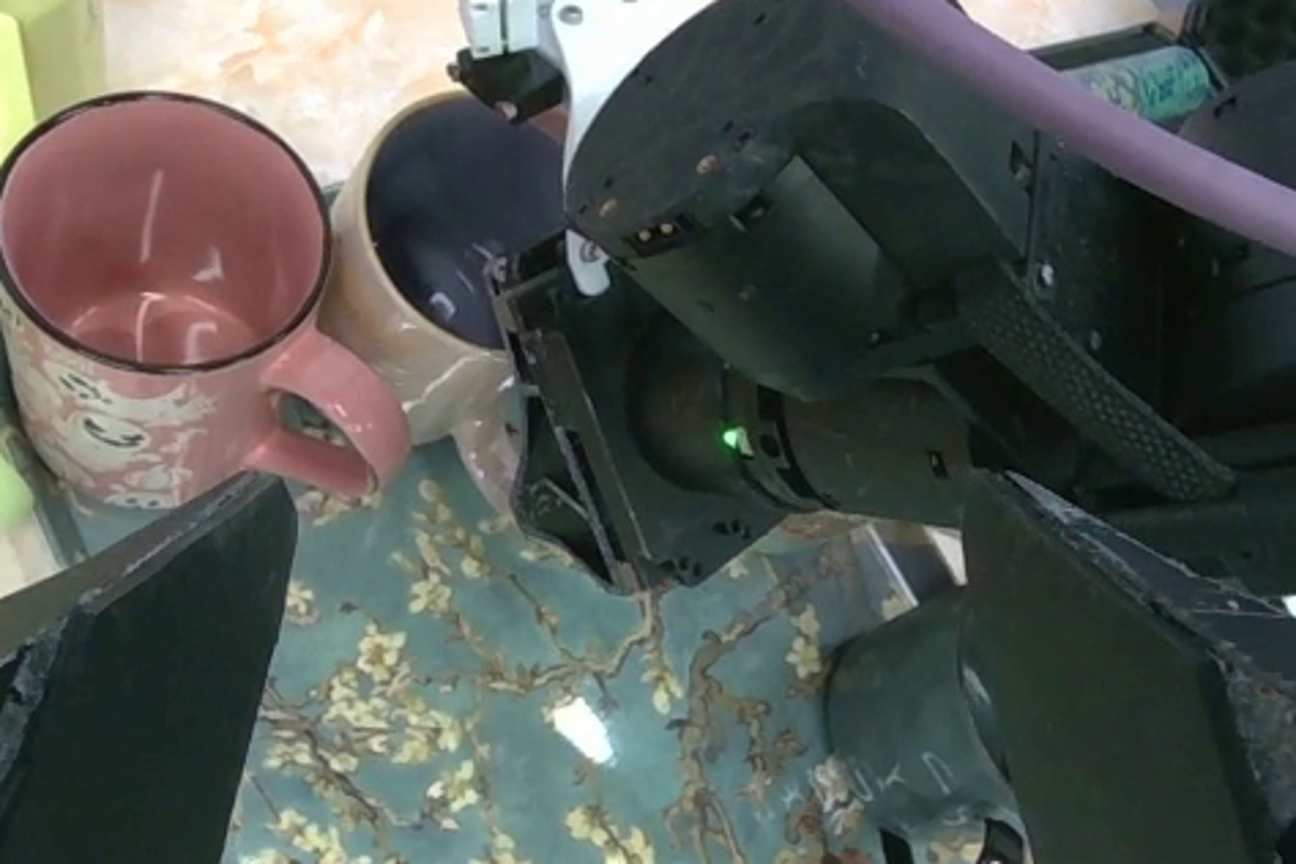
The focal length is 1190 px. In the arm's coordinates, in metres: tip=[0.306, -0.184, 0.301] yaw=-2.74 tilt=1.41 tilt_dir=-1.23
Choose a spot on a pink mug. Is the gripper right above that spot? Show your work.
Pink mug: pixel (157, 228)
Going straight down, the gripper lands at: (309, 819)
Error right in the image ≈ -0.080 m
Error up in the image ≈ 0.163 m
Image right, in the arm's axes = (cos(yaw), sin(yaw)) = (cos(-2.74), sin(-2.74)) = (-0.920, -0.391)
Image up, in the arm's axes = (-sin(yaw), cos(yaw)) = (0.391, -0.920)
Move = error right * image right + error up * image up = -0.080 * (-0.920, -0.391) + 0.163 * (0.391, -0.920) = (0.137, -0.119) m
Goal = tip + move = (0.306, -0.184) + (0.137, -0.119) = (0.443, -0.303) m
Distance to move = sqrt(0.137^2 + (-0.119)^2) = 0.181 m
Lined up (within 0.02 m)? 0.181 >= 0.02, so no
